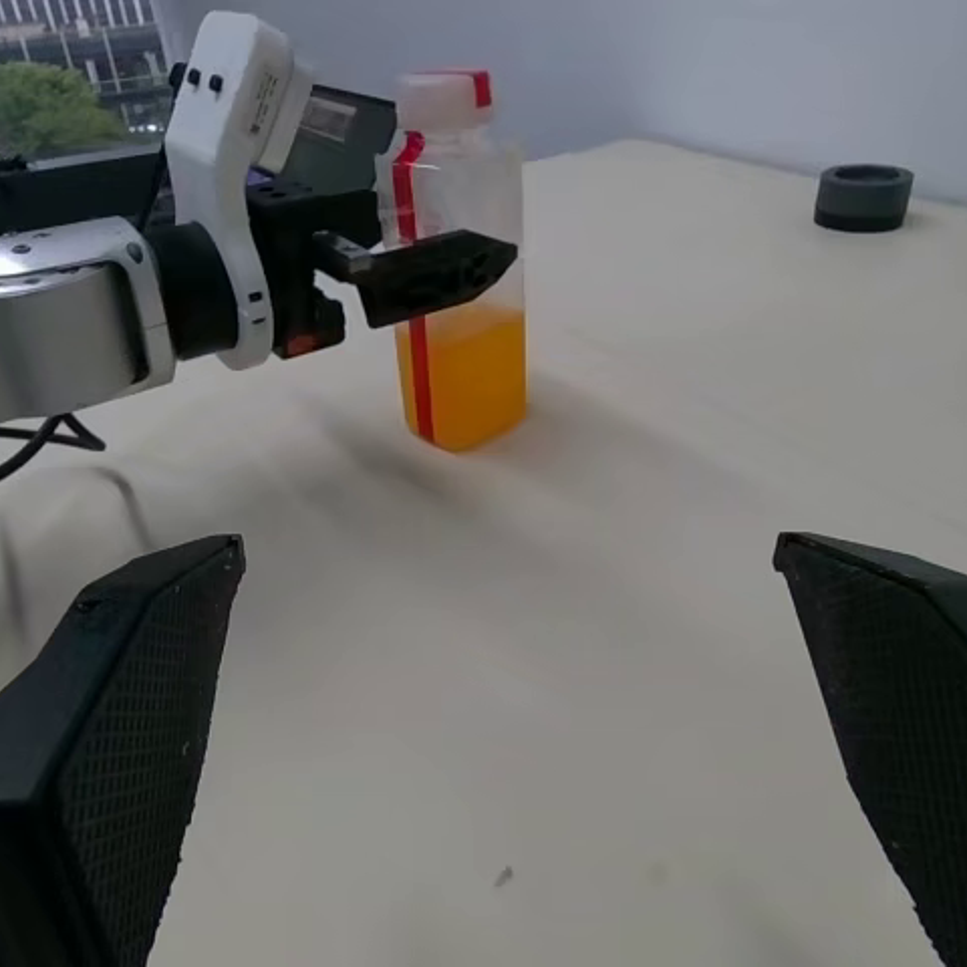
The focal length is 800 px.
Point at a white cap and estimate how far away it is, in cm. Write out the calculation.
Pixel: (434, 99)
Edges: (397, 103), (493, 97)
Apparent size = √((493 − 397)² + (103 − 97)²) = 96 px
True size ≈ 3.7 cm
Depth = focal length × true size / apparent size = 800 × 3.7 / 96 = 30.8 cm
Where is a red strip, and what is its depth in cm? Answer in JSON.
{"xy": [403, 170], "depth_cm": 29.9}
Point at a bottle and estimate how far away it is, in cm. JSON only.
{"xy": [448, 180], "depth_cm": 29.7}
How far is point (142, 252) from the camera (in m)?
0.27
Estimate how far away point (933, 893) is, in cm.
7.2
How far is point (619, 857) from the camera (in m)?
0.21
